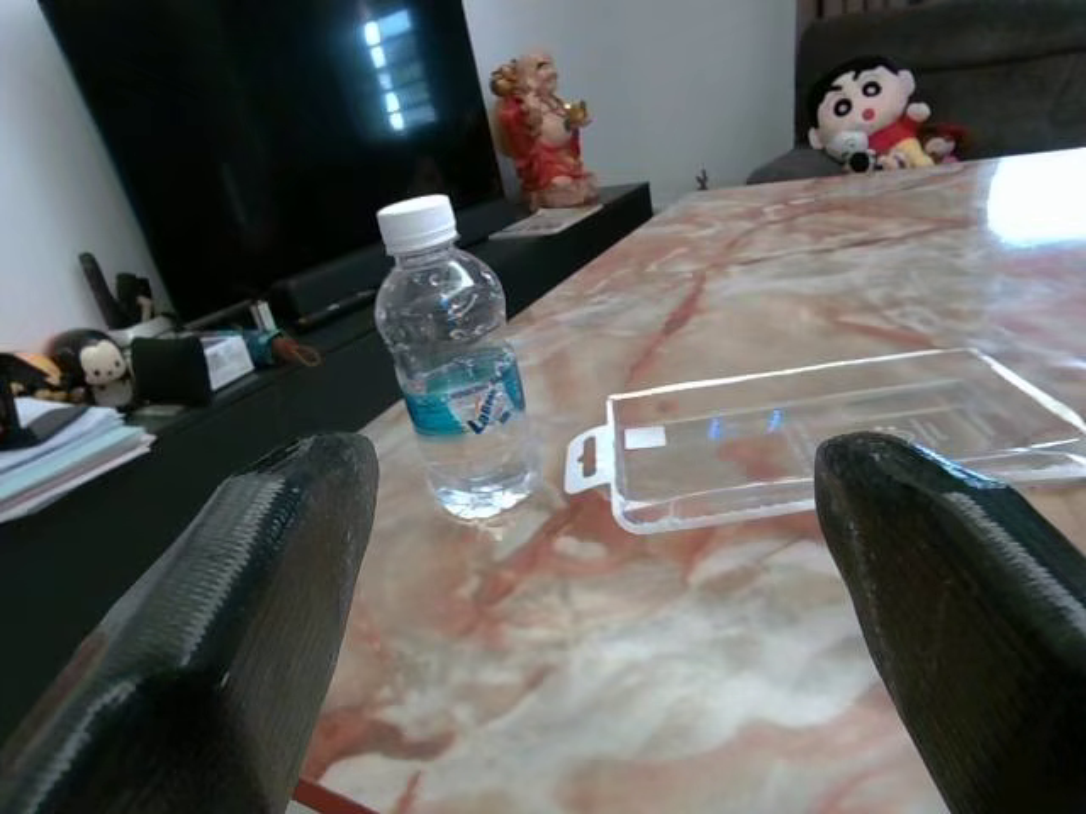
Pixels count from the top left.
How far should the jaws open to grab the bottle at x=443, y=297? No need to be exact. Probably around 5 cm.
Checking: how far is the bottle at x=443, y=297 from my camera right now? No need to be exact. Depth: 26 cm.
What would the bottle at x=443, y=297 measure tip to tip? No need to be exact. Maybe 13 cm.
